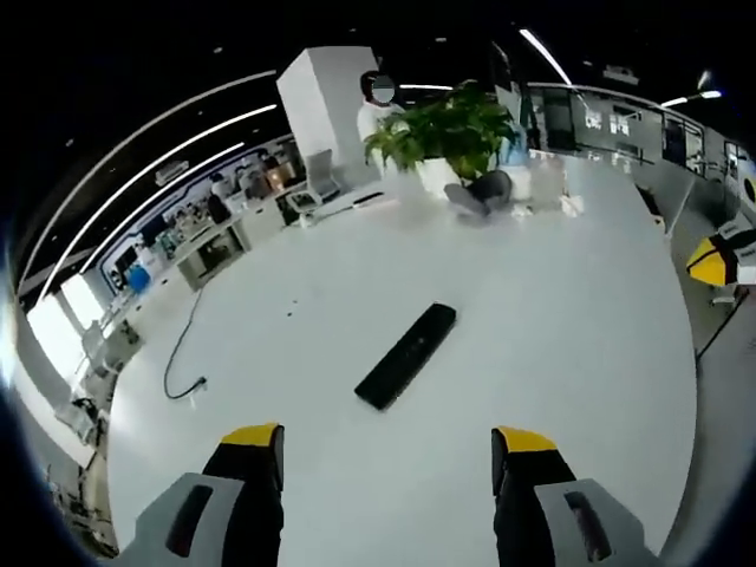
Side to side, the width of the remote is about 4.1 centimetres.
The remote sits 27.1 centimetres from the camera.
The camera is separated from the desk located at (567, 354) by 21.5 centimetres.
